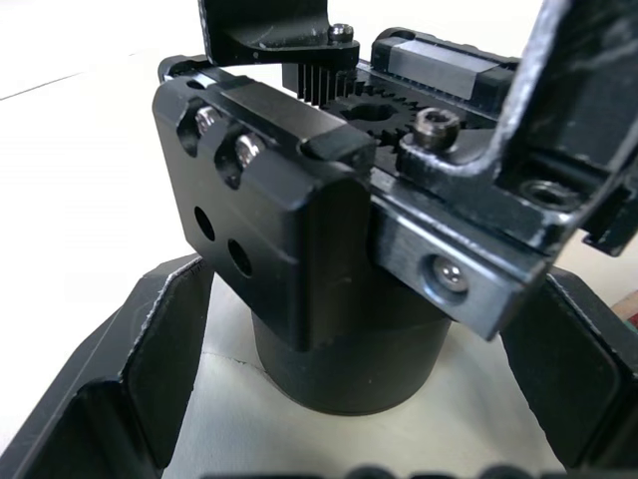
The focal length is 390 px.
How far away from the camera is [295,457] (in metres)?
0.09

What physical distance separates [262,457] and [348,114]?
0.239ft

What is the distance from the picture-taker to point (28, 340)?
9.8 cm

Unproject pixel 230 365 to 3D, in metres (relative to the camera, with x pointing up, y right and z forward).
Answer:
(-0.033, -0.022, 0.099)

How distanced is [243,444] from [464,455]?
0.05 m

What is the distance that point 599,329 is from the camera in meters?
0.06

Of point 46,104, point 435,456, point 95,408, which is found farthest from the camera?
point 46,104

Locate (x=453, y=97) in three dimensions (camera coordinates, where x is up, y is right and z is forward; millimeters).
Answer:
(23, 23, 67)

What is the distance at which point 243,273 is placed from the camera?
60mm

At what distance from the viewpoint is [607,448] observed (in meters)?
0.06

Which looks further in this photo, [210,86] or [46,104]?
[46,104]

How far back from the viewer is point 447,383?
3.84 inches

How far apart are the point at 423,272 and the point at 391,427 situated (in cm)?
5.4

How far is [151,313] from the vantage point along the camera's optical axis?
0.07 m

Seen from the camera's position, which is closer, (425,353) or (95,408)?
(95,408)

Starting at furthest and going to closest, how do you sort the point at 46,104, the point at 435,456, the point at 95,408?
the point at 46,104 > the point at 435,456 > the point at 95,408

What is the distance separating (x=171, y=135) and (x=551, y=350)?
77 mm

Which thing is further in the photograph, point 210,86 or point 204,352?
point 204,352

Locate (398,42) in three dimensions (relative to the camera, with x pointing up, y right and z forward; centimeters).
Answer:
(3.6, 1.5, 7.3)

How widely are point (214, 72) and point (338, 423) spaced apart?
78 millimetres

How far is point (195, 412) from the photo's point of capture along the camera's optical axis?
91mm

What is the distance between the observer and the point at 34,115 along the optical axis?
0.19 metres

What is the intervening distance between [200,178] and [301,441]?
62 mm
